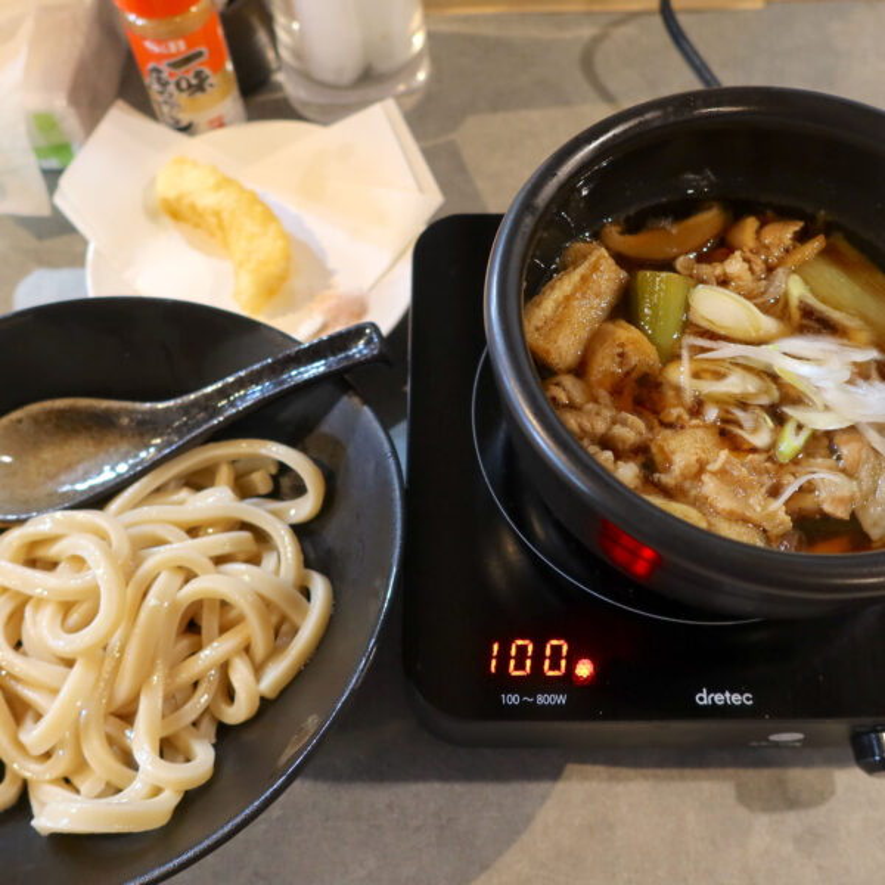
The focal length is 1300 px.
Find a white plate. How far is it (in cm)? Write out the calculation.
Location: (251, 149)
Endpoints: (89, 244), (410, 267)
Size in the image = √((410 − 89)² + (267 − 244)²) = 322 px
Real size ≈ 14.1 cm
Distance from the camera = focal length × real size ÷ size in the image = 1300 × 14.1 ÷ 322 = 56.9 cm
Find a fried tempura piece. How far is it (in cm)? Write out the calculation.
Location: (229, 226)
Endpoints: (171, 160), (280, 288)
Size in the image = √((280 − 171)² + (288 − 160)²) = 168 px
Real size ≈ 7.3 cm
Distance from the camera = focal length × real size ÷ size in the image = 1300 × 7.3 ÷ 168 = 56.5 cm
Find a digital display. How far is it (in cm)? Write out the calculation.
Location: (539, 660)
Endpoints: (488, 654), (595, 667)
Size in the image = √((595 − 488)² + (667 − 654)²) = 108 px
Real size ≈ 3.7 cm
Distance from the camera = focal length × real size ÷ size in the image = 1300 × 3.7 ÷ 108 = 44.5 cm
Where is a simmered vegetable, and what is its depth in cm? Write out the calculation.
Location: (667, 236)
Endpoints: (606, 248), (727, 221)
Size in the image = √((727 − 606)² + (248 − 221)²) = 124 px
Real size ≈ 4.4 cm
Distance from the camera = focal length × real size ÷ size in the image = 1300 × 4.4 ÷ 124 = 46.1 cm
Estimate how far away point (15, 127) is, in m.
0.577
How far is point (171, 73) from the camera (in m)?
0.581
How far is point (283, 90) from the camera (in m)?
0.649
